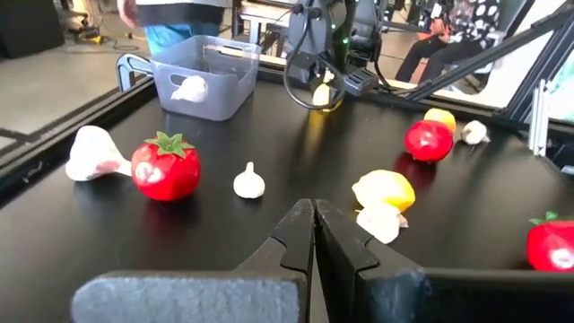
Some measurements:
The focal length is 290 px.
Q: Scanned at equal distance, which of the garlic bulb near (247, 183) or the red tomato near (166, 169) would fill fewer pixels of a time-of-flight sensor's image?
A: the garlic bulb
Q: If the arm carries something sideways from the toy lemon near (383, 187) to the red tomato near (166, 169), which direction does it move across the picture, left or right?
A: left
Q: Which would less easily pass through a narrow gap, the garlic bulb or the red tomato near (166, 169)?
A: the red tomato
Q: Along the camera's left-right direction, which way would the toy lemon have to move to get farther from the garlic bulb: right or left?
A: right
